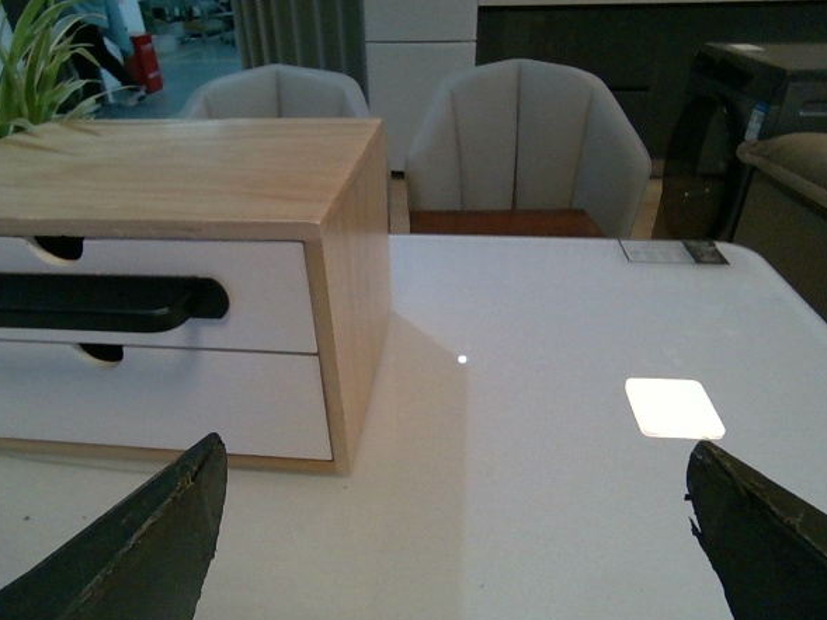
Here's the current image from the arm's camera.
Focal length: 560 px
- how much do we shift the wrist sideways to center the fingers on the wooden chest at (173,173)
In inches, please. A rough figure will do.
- Approximately 7 in left.
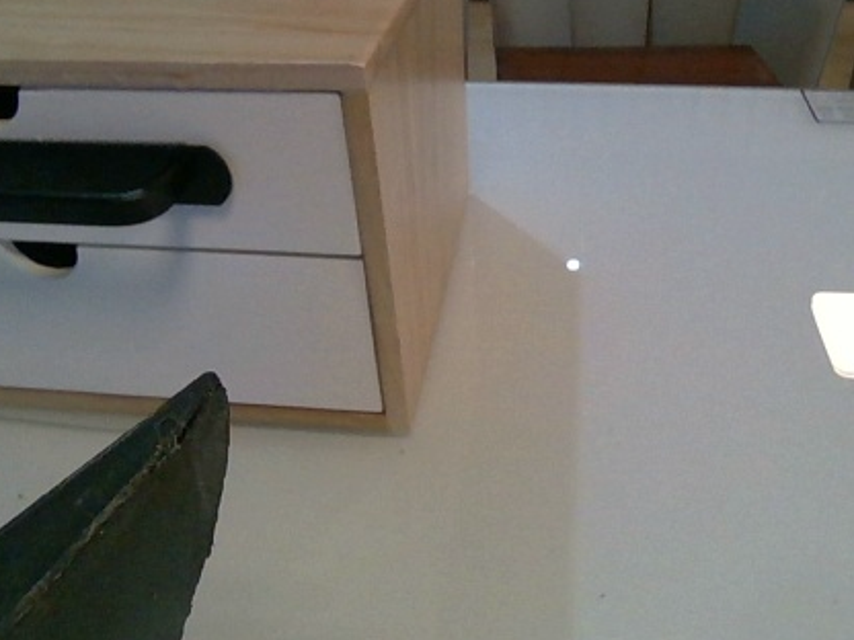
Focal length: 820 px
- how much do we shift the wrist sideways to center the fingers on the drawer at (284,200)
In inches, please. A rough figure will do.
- Approximately 4 in left.
